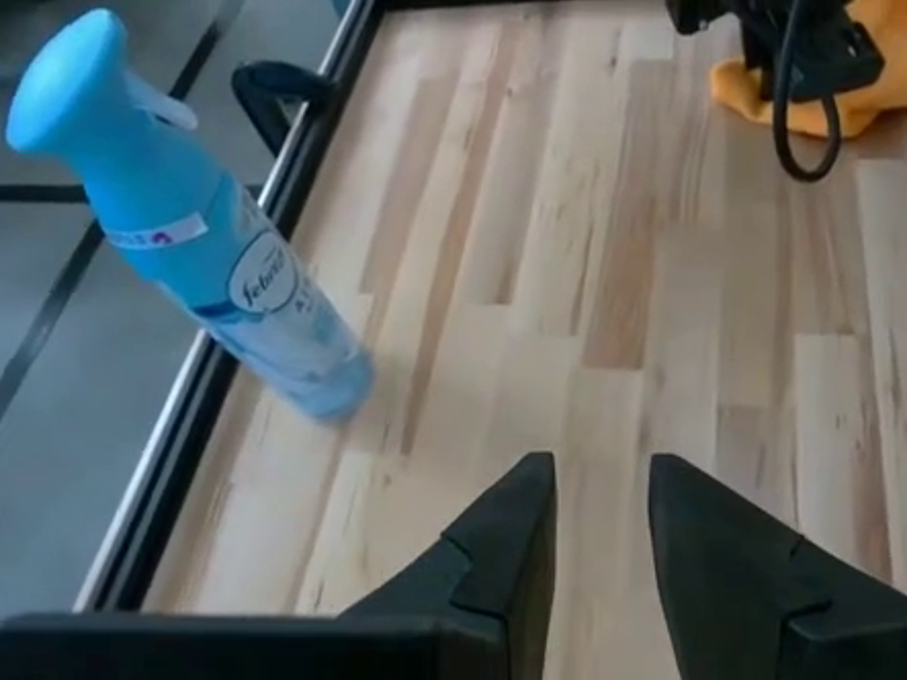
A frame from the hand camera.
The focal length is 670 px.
need width of the white-and-blue bottle located at (187,226)
In millimeters, please. Just the number.
56
How big is the white-and-blue bottle located at (187,226) along its longest side in millimeters? Just the number.
233
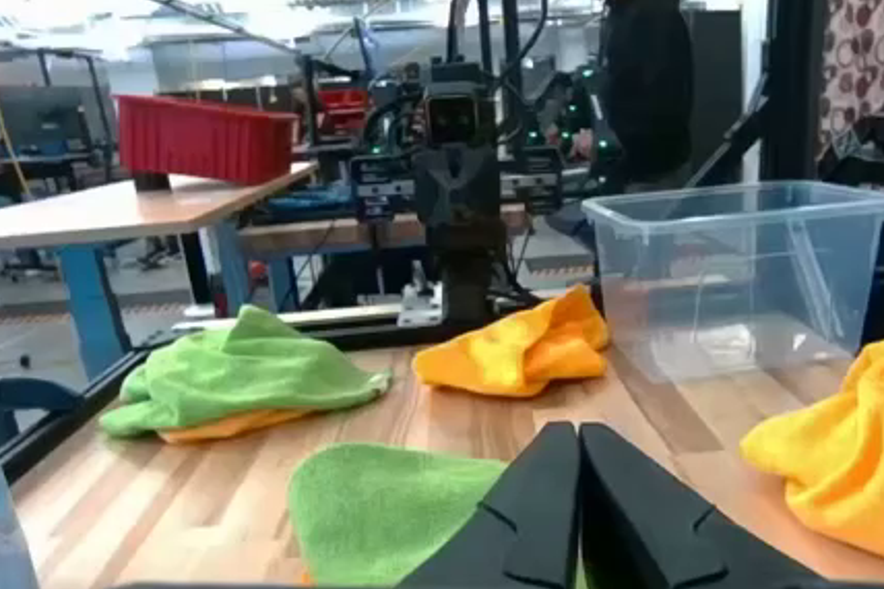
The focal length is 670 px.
need width of the basket located at (201,139)
In millimeters, please. Just the number.
203
